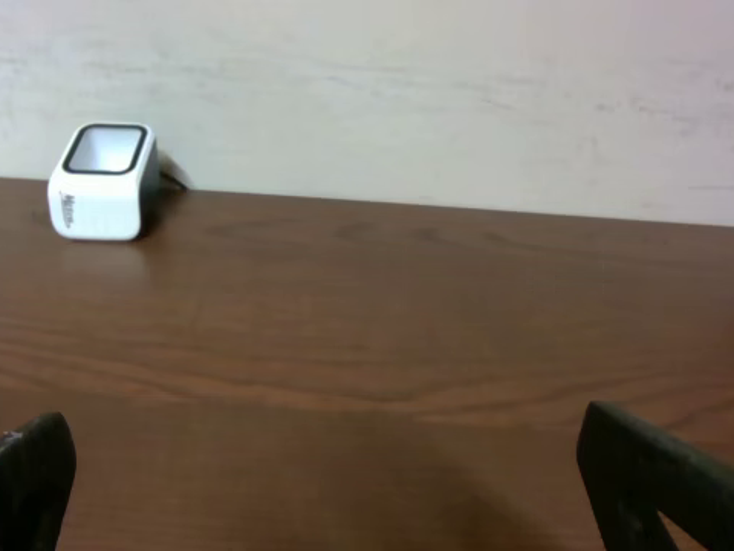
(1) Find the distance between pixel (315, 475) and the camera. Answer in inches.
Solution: Estimated at 10.7 in.
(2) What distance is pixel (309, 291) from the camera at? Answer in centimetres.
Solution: Looks like 42.4 cm.
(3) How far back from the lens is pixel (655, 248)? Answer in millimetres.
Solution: Maybe 561 mm.
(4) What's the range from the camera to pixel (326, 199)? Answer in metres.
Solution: Pixel (326, 199) sits about 0.593 m away.
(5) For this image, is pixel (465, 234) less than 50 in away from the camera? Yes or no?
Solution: Yes.
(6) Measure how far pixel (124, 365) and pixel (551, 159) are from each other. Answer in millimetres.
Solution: I get 491 mm.
